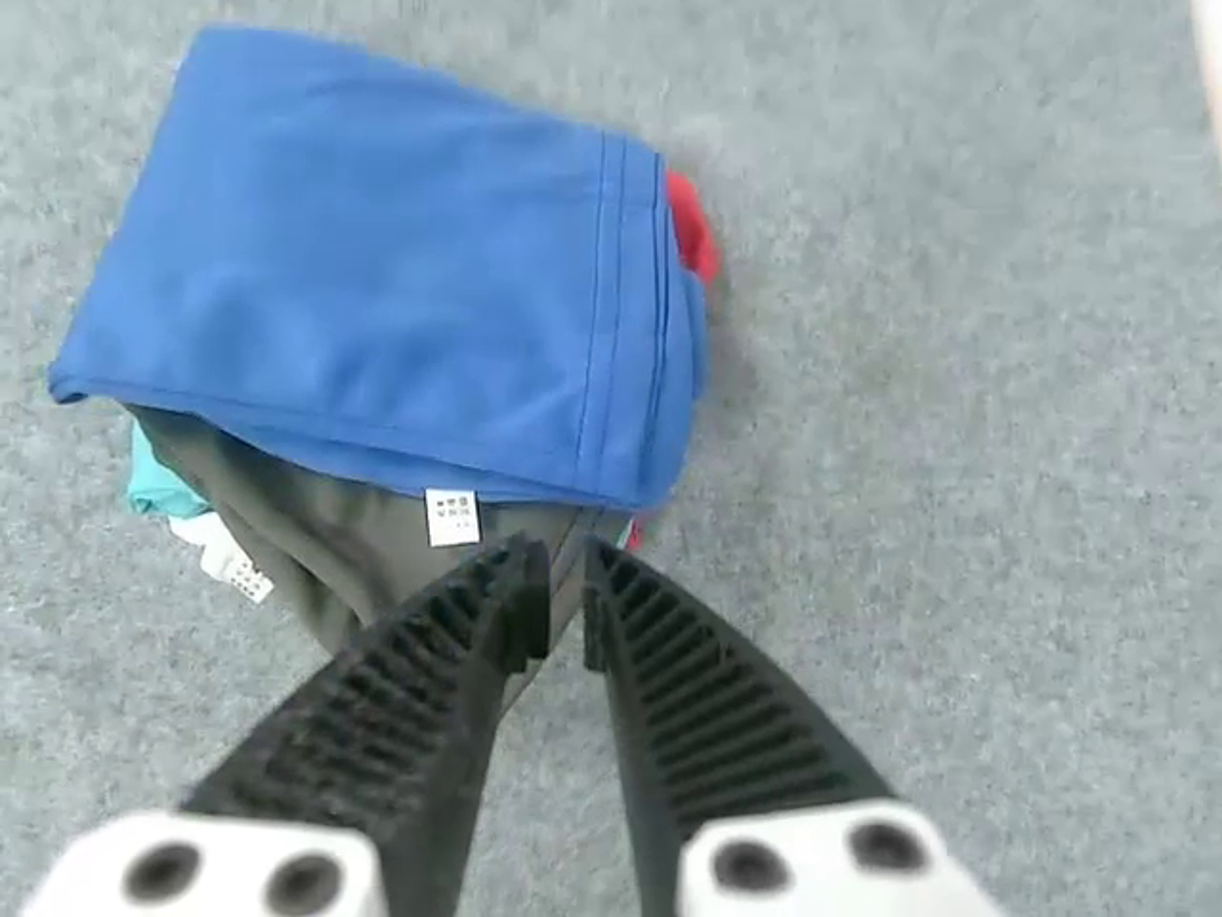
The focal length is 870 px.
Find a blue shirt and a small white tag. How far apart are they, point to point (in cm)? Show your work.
Blue shirt: pixel (384, 287), depth ≈ 25.0 cm
Small white tag: pixel (453, 518), depth ≈ 25.2 cm
Offset across the image ≈ 7.0 cm
Depth offset = 25.2 − 25.0 = 0.2 cm
Total distance = √(offset across the image² + depth offset²) = √(7.0² + 0.2²) = 7.0 cm
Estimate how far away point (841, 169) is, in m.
0.376
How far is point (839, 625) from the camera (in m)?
0.345
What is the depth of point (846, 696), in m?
0.341
